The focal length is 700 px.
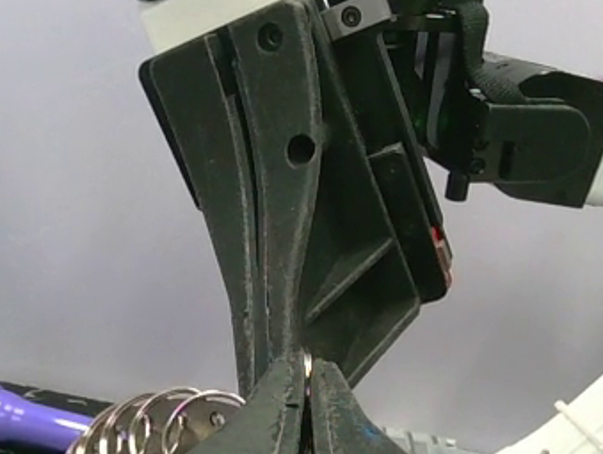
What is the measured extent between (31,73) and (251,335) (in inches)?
20.92

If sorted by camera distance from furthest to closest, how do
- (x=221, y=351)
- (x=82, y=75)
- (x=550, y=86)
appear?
(x=221, y=351) → (x=82, y=75) → (x=550, y=86)

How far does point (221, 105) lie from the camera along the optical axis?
200 mm

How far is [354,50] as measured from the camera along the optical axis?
21.5 cm

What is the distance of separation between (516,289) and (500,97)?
446 mm

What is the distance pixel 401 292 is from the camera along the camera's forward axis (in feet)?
0.702

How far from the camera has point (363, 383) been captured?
0.734 m

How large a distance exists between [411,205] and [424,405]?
0.574m

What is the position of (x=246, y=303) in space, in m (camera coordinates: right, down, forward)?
(-0.014, 0.020, 0.176)

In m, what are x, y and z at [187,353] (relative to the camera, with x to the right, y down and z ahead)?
(-0.116, 0.129, 0.706)

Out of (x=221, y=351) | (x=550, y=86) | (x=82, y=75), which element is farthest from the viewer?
(x=221, y=351)

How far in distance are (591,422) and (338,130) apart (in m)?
0.324

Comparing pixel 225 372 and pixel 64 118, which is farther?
pixel 225 372

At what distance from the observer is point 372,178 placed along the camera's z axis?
0.678 ft

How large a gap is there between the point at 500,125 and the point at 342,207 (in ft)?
0.346

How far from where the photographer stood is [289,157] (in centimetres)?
19.0

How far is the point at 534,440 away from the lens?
1.468ft

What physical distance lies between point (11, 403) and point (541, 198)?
19.12 inches

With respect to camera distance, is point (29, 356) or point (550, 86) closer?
point (550, 86)

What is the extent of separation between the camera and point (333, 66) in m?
0.203

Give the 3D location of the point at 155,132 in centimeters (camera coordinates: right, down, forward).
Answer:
(-13.0, -8.3, 63.7)

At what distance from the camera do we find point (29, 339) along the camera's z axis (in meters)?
0.709

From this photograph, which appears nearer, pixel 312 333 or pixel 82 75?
pixel 312 333
